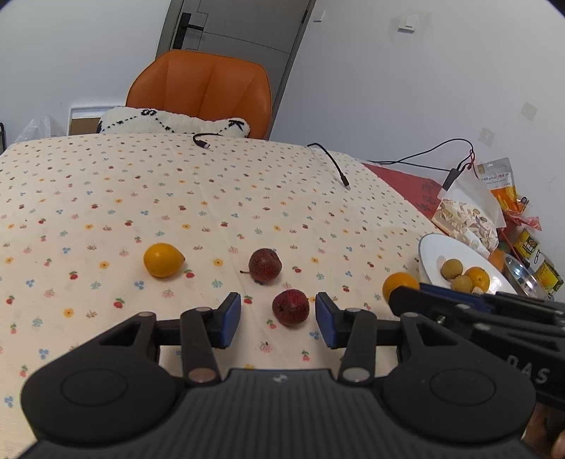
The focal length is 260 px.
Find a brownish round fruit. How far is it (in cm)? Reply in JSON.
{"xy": [452, 268], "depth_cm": 25.9}
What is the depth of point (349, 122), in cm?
117.7
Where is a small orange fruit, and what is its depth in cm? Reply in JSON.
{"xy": [479, 278], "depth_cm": 24.2}
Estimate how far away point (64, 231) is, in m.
0.164
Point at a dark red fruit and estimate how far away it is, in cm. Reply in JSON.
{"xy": [265, 265], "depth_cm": 18.6}
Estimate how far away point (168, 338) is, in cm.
9.2
